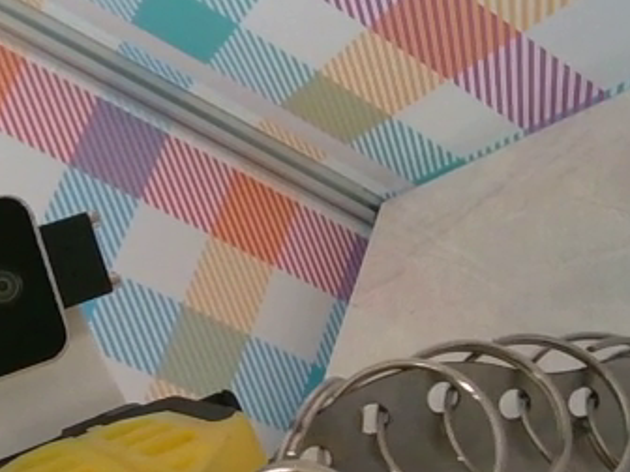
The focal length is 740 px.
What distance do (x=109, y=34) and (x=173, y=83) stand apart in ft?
0.283

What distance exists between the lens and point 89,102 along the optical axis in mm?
804

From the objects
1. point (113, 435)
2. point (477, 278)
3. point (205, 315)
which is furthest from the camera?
point (205, 315)

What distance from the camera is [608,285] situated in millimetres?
512

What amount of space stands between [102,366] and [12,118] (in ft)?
2.158

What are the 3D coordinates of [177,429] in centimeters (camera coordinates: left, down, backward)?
(2.6, 3.7, -13.6)

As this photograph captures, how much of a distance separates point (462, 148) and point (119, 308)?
38.6cm

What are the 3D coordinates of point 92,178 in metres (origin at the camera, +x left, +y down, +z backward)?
(0.241, -0.063, -0.785)

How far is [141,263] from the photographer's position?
2.590 ft

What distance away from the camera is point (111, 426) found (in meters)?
0.154

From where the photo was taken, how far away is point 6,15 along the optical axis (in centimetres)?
76.1

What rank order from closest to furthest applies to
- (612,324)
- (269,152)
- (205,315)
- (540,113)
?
(612,324) < (540,113) < (205,315) < (269,152)

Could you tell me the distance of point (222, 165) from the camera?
33.97 inches

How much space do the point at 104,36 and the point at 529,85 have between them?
0.426 metres

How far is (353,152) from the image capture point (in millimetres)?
842

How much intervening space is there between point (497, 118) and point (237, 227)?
0.305 m

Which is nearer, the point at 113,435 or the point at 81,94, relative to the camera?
the point at 113,435

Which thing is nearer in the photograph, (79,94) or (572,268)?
(572,268)

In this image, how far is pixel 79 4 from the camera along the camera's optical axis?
29.18 inches

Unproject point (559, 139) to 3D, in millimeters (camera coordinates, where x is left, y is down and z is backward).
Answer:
(-195, -76, -643)

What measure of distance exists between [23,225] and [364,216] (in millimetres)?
756

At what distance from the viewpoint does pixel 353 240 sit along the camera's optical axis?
929 millimetres

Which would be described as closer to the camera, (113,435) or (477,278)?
(113,435)
